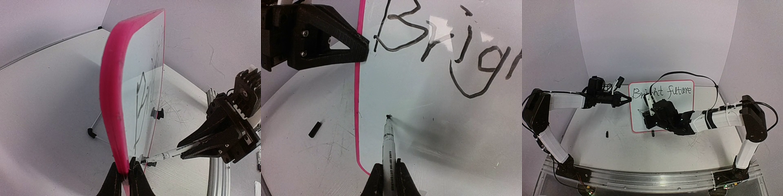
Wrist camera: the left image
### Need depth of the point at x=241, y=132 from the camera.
13.0 cm

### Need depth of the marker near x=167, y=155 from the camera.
15.0 cm

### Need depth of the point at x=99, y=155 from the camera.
27.4 cm

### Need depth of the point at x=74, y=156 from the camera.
25.2 cm

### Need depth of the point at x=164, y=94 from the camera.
51.9 cm

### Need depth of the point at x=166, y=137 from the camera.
37.6 cm

